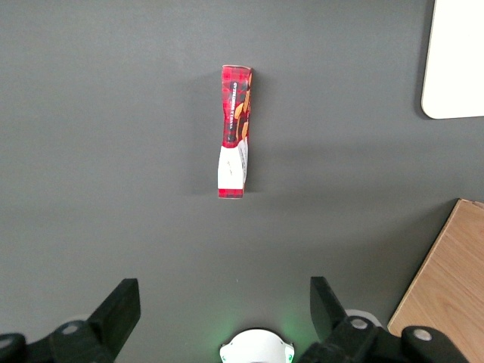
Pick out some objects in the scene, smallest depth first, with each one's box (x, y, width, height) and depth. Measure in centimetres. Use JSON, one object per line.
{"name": "red snack packet", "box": [218, 66, 34, 133], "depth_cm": 42.3}
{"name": "brown wooden board", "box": [388, 200, 96, 162], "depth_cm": 53.8}

